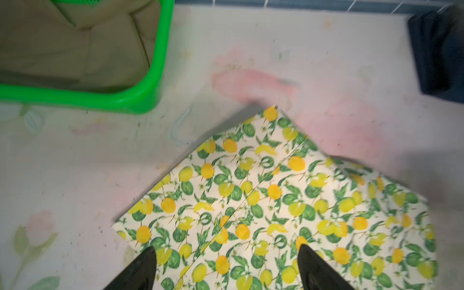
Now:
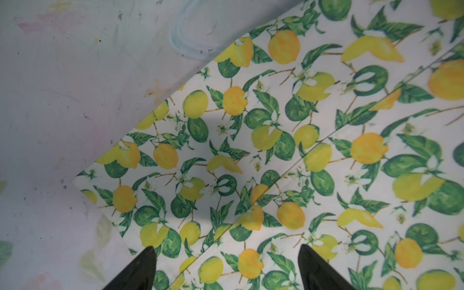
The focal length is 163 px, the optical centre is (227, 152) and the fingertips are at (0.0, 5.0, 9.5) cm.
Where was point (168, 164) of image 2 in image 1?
[170, 210]
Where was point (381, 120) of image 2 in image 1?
[276, 179]
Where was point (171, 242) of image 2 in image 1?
[174, 258]
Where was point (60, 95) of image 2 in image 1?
[99, 172]
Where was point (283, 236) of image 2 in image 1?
[239, 244]
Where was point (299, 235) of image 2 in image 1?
[248, 242]
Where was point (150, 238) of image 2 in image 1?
[160, 258]
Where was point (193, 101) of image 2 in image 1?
[184, 172]
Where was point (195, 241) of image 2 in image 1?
[188, 255]
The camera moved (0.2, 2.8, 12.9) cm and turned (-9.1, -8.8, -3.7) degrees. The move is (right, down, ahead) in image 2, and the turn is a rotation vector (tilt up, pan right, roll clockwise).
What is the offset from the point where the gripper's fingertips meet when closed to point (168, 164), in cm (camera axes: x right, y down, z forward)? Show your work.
In image 1: (170, 210)
Lens distortion: small
With the camera's turn undone = (170, 210) rotated by (9.1, 8.8, 3.7) degrees = (196, 178)
Parallax in x = 196 − 168 = 28 px
Pixels from centre = 196 − 227 = -31 px
Depth = (focal length × move right − pixels from centre × move ahead) / parallax = (163 × 0.2 − (-31) × 12.9) / 28 = (32.6 − (-399.9)) / 28 = 432.5 / 28 = 15.4 cm
Right of the camera = (x − centre x) × depth / focal length = (168 − 227) × 15.4 / 163 = -5.6 cm
Down from the camera = (y − centre y) × depth / focal length = (164 − 152) × 15.4 / 163 = 1.1 cm
Offset = (right, down, depth) − fingertips = (-5.6, 1.1, 15.4) − (0.0, 5.0, 9.5) = (-5.6, -3.9, 5.9) cm
Would the fingertips close on that exact spot? no
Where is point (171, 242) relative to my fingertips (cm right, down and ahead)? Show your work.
In image 1: (174, 258)
Lens distortion: small
With the camera's turn undone = (174, 258) rotated by (9.1, 8.8, 3.7) degrees = (199, 219)
Parallax in x = 199 − 171 = 28 px
Pixels from centre = 199 − 227 = -28 px
Depth = (focal length × move right − pixels from centre × move ahead) / parallax = (163 × 0.2 − (-28) × 12.9) / 28 = (32.6 − (-361.2)) / 28 = 393.8 / 28 = 14.1 cm
Right of the camera ≈ -4.9 cm
Down from the camera ≈ 7.3 cm
Offset = (right, down, depth) − fingertips = (-4.9, 7.3, 14.1) − (0.0, 5.0, 9.5) = (-4.9, 2.3, 4.6) cm
Would the fingertips close on that exact spot? no
